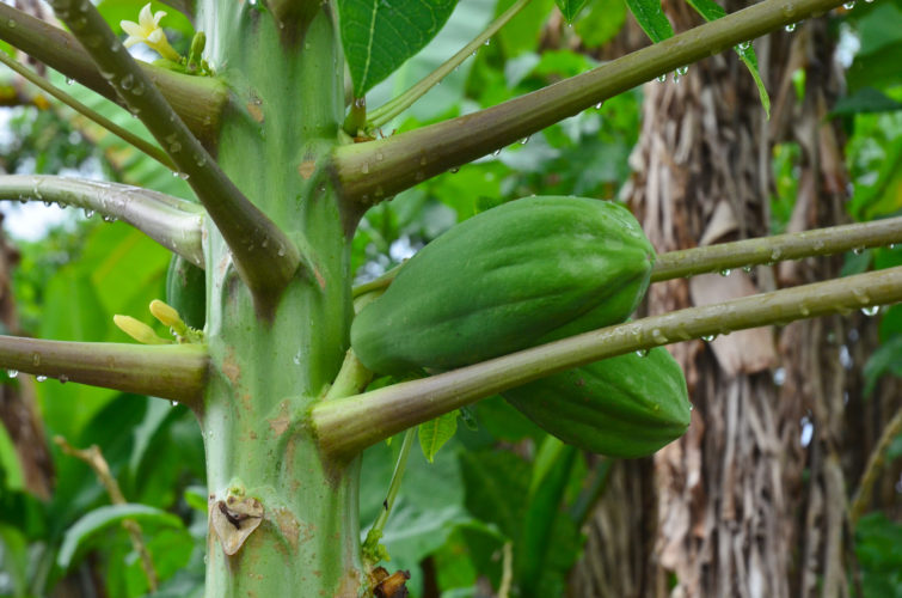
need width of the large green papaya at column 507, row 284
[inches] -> 3.1 inches
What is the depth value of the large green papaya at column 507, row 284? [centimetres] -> 79.2 centimetres
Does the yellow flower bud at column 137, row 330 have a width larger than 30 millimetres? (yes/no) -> no
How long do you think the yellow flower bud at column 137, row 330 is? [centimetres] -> 3.6 centimetres
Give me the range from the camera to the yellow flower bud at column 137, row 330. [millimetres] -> 839 millimetres
